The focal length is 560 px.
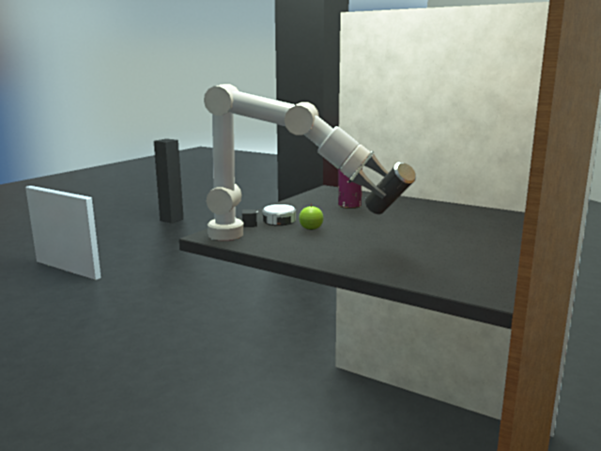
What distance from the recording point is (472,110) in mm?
1646

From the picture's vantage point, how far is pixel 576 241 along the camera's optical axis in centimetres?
141.5

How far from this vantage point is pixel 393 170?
115.7 cm

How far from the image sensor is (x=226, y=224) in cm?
129.0

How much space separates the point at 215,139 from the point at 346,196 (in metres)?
0.456

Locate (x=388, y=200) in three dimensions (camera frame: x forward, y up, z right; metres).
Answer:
(1.202, 0.054, 0.190)

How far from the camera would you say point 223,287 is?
291.2cm

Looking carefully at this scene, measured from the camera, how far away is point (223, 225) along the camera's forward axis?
4.207ft

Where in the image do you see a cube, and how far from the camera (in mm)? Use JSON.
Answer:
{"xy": [249, 218], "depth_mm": 1384}

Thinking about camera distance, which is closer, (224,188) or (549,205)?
(549,205)

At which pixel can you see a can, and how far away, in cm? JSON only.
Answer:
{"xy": [391, 188], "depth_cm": 117.4}

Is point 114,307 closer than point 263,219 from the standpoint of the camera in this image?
No

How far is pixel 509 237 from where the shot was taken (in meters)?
1.305

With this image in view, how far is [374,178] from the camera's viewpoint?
187.5 cm

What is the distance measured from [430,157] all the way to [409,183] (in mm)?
637

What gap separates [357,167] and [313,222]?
21.5cm

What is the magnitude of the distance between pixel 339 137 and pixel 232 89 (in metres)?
0.261

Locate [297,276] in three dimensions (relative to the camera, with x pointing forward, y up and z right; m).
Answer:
(1.143, -0.105, -0.007)
